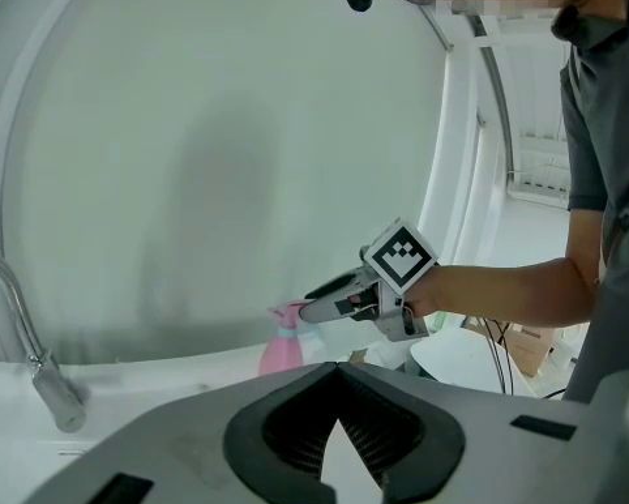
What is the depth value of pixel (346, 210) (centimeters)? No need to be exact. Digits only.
71
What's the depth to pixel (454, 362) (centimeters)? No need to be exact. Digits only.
122
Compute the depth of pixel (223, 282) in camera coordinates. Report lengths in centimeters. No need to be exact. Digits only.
51
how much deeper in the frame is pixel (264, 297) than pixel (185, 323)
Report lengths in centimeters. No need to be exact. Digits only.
13
